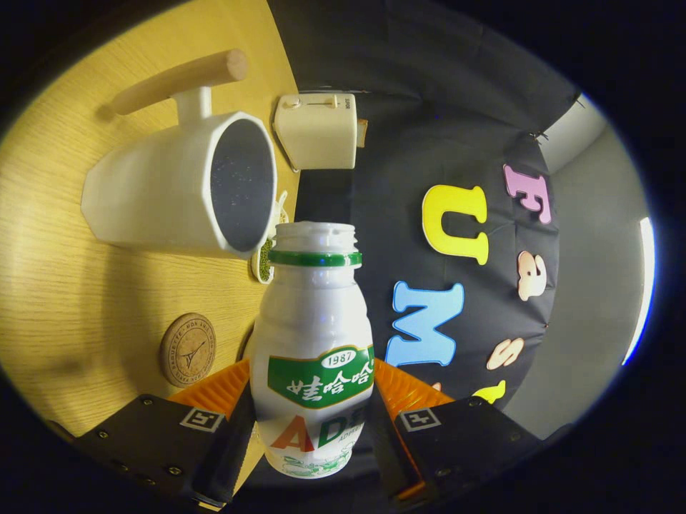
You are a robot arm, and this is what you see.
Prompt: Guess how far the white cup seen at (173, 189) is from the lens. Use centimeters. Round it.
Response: The z-distance from the camera to the white cup seen at (173, 189) is 8cm.

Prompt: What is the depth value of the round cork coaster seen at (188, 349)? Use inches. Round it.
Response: The z-distance from the camera to the round cork coaster seen at (188, 349) is 8in.

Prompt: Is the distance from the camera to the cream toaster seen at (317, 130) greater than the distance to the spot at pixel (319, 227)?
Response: yes

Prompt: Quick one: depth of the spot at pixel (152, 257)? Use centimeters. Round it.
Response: The spot at pixel (152, 257) is at a depth of 17cm.

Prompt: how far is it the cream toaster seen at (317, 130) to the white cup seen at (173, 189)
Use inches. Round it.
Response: Measured in 3D, the distance from the cream toaster seen at (317, 130) to the white cup seen at (173, 189) is 17in.

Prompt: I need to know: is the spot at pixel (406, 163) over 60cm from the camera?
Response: yes

